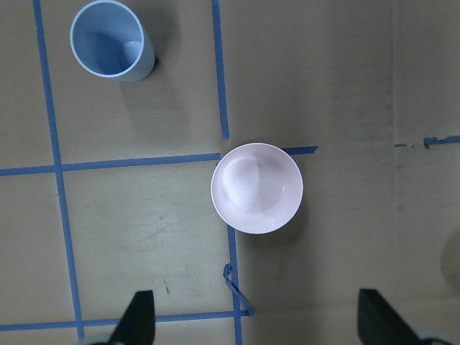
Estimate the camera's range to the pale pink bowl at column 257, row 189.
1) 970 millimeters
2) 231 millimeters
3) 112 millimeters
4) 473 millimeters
4
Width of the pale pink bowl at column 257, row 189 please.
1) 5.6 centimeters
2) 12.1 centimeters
2
